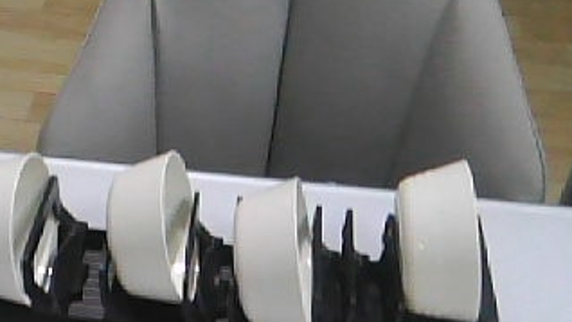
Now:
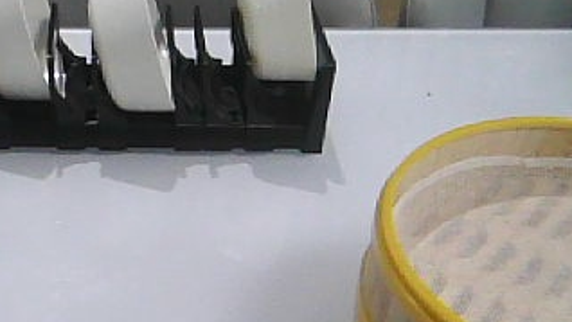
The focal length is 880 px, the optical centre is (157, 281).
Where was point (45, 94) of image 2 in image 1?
[175, 298]
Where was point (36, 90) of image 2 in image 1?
[166, 295]
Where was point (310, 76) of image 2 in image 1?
[469, 320]
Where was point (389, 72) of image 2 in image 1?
[554, 274]
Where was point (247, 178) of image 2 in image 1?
out of view
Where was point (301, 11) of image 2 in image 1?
[467, 266]
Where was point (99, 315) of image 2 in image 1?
out of view
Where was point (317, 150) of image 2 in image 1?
out of view
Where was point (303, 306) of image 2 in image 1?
out of view
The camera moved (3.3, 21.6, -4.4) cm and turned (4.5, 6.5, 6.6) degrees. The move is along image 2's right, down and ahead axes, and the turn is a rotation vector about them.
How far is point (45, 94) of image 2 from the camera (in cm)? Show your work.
Match in image 1: (175, 298)
Lens distortion: small
Corrected for the turn = (175, 298) rotated by (-4.5, -6.5, -6.6) degrees = (81, 371)
Disparity in y = 371 − 94 = 277 px
Pixels from centre = 371 − 281 = 90 px
Depth = (focal length × move down − pixels from centre × move ahead) / disparity = (880 × 21.6 − 90 × (-4.4)) / 277 = (19008 − (-396)) / 277 = 19404 / 277 = 70.1 cm
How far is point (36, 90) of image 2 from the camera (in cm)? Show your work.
Match in image 1: (166, 295)
Lens distortion: small
Corrected for the turn = (166, 295) rotated by (-4.5, -6.5, -6.6) degrees = (71, 369)
Disparity in y = 369 − 90 = 279 px
Pixels from centre = 369 − 281 = 88 px
Depth = (focal length × move down − pixels from centre × move ahead) / disparity = (880 × 21.6 − 88 × (-4.4)) / 279 = (19008 − (-387.2)) / 279 = 19395.2 / 279 = 69.5 cm
